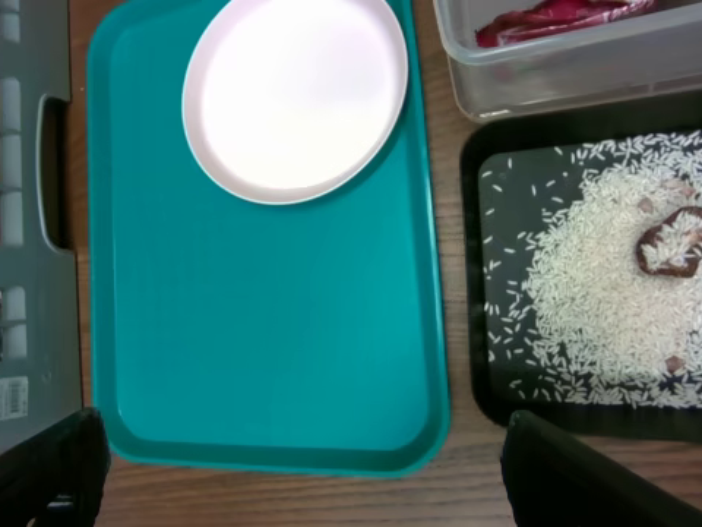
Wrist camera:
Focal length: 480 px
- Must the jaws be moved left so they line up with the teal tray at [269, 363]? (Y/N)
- Y
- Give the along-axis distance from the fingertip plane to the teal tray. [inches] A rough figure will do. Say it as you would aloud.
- Nine inches
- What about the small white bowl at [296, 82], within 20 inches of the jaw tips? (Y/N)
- Y
